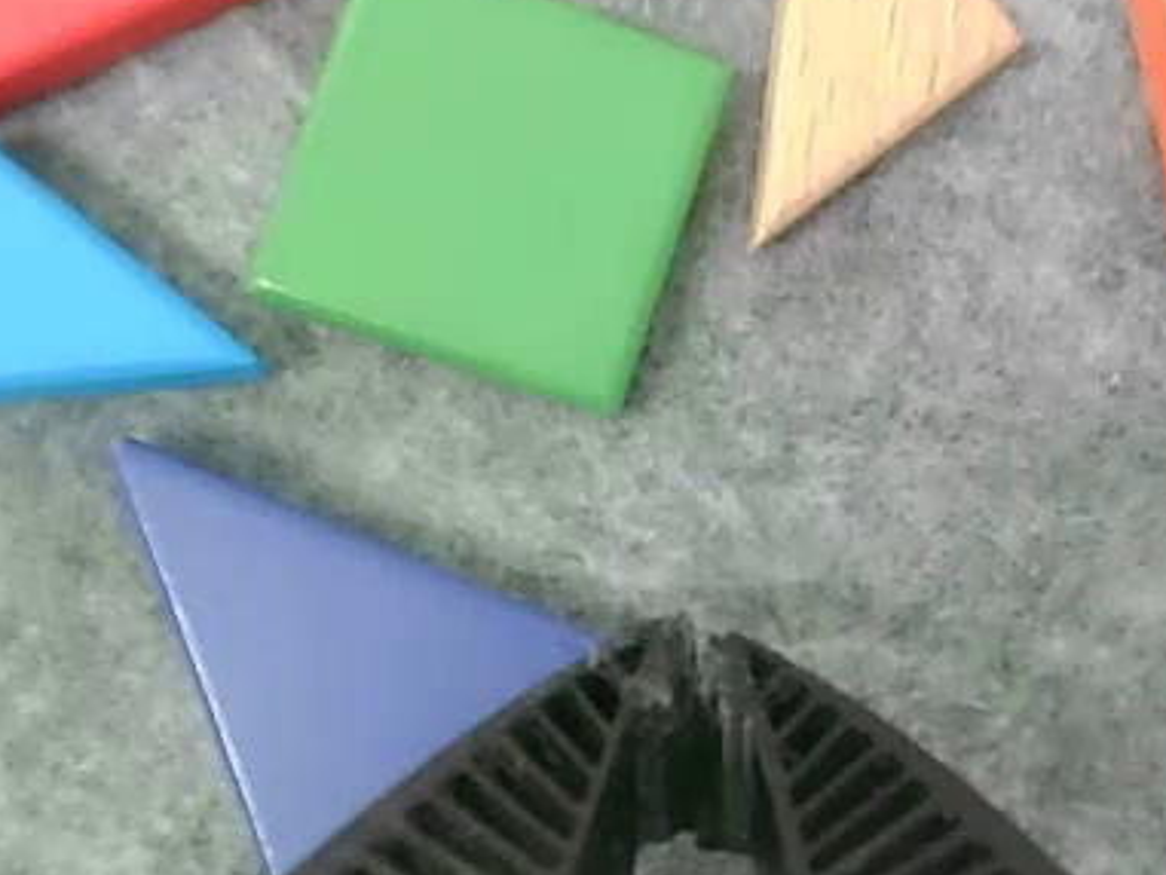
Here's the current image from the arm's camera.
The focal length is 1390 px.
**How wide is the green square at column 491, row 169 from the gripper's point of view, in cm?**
It measures about 4 cm.

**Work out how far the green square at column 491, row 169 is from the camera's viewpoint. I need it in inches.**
Depth: 5 in.

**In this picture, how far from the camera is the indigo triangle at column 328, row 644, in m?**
Its depth is about 0.12 m.

